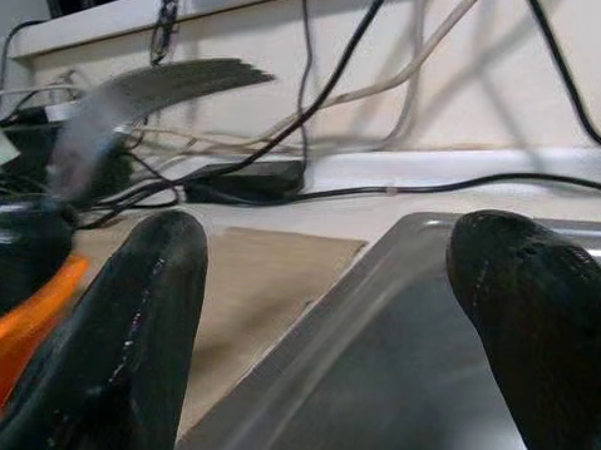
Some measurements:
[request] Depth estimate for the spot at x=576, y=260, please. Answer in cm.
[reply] Close to 7.2 centimeters.
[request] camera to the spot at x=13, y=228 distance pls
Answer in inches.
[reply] Maybe 4.6 inches.
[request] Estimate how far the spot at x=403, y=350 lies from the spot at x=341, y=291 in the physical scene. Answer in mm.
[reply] That's roughly 55 millimeters.
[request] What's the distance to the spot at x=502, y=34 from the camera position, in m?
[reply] 0.405 meters from the camera.
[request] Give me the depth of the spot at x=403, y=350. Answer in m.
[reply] 0.333 meters, roughly.
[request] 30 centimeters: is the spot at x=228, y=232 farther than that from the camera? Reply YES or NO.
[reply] YES
